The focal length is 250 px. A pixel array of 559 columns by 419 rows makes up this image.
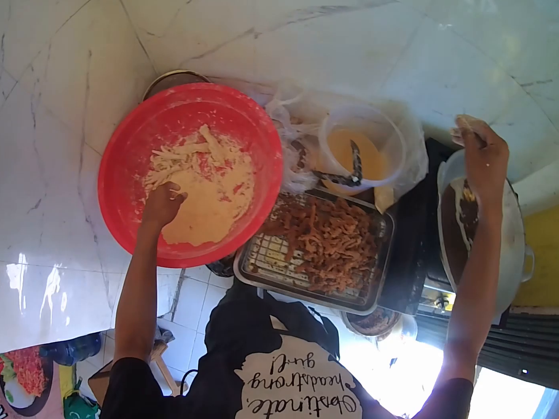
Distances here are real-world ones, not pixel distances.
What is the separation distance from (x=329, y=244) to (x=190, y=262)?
31.2 centimetres

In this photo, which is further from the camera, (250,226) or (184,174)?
(184,174)

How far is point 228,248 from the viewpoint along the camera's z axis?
0.460m

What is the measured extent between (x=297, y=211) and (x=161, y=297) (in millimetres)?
861

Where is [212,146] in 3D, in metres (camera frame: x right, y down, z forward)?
(-0.183, -0.174, 0.646)

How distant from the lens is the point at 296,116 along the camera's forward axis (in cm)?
67.3

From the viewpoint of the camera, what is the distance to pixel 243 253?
1.964 ft

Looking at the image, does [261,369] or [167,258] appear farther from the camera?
[167,258]

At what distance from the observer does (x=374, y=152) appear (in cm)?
64.2

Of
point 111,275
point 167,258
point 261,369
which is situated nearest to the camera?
point 261,369

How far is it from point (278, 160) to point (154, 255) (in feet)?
1.016

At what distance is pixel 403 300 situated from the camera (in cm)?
47.5

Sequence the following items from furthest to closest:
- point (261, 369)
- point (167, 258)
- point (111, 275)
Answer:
point (111, 275)
point (167, 258)
point (261, 369)

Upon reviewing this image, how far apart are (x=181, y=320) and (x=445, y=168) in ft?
4.406

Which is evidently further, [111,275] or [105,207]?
[111,275]

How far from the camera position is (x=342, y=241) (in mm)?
557

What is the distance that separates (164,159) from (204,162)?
0.116 m

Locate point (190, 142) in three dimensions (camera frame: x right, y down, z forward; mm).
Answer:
(-255, -195, 661)

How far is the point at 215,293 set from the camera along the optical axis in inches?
48.52

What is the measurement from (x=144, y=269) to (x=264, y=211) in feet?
0.827

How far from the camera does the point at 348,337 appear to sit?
121.7 cm

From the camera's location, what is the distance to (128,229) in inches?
19.41

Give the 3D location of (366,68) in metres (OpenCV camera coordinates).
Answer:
(0.198, -0.313, 0.455)
